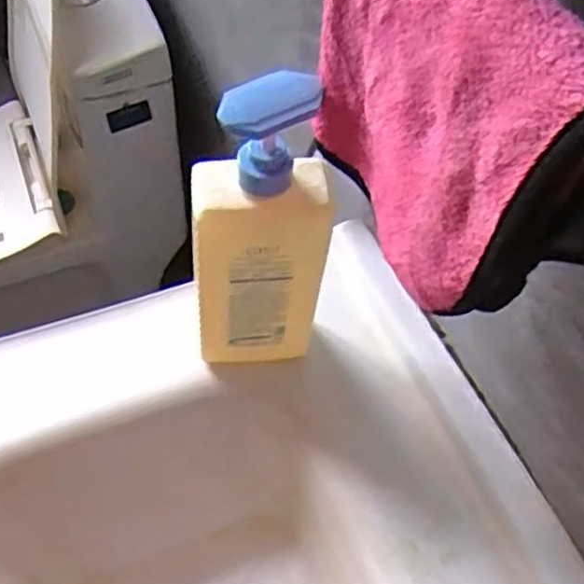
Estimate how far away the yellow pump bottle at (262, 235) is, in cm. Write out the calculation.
Edges: (262, 76), (262, 362)
Actual size ≈ 19.7 cm
Size in the image = 362 - 76 = 286 px
Focal length ≈ 710 px
Depth = focal length × actual size / size in the image = 710 × 19.7 / 286 = 48.9 cm
